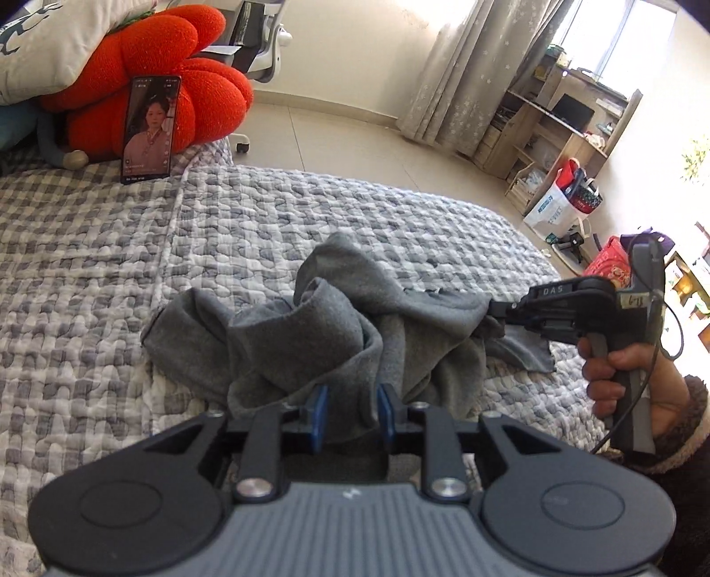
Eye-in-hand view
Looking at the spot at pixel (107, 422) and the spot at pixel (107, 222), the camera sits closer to the spot at pixel (107, 422).
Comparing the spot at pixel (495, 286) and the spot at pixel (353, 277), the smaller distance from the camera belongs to the spot at pixel (353, 277).
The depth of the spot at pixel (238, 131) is 142.5 cm.
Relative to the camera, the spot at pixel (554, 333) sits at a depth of 30.2 cm.
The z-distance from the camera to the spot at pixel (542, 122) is 188.4 cm.
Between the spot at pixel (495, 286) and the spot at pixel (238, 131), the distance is 153.1 cm.
